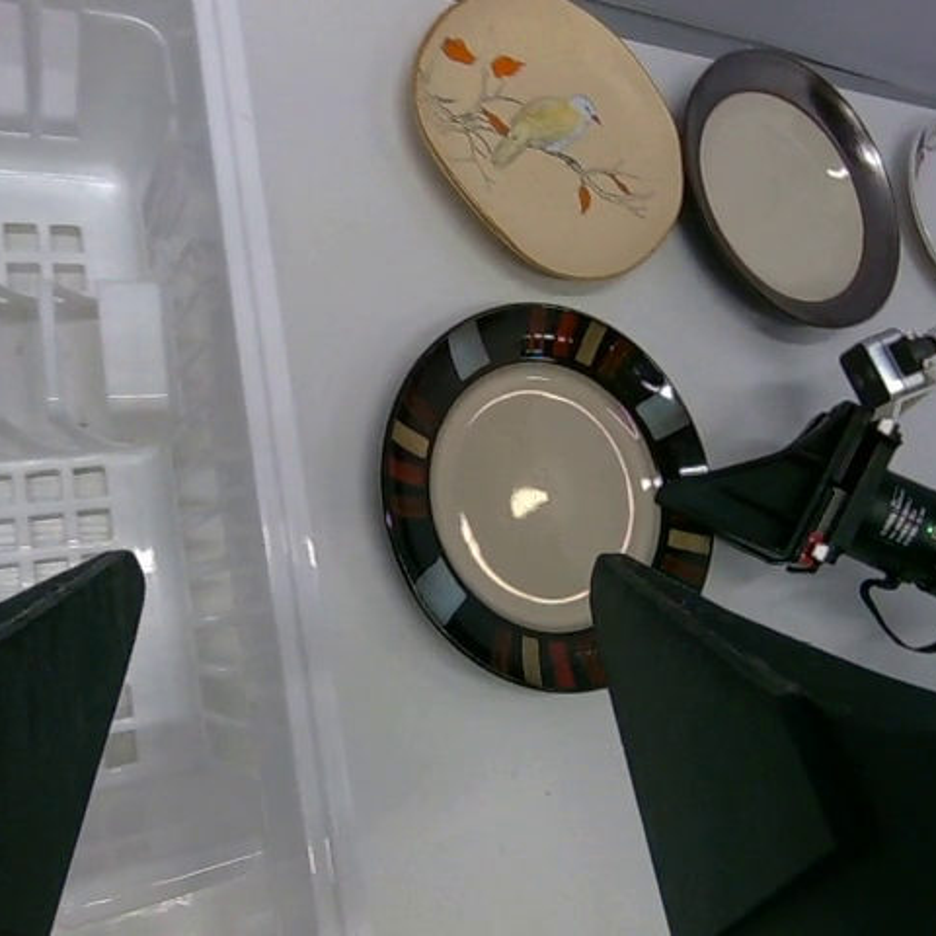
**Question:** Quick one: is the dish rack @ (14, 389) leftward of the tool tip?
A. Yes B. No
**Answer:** A.

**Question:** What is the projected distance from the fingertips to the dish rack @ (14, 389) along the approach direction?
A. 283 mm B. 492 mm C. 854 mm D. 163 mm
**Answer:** D.

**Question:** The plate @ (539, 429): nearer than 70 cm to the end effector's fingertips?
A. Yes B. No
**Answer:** A.

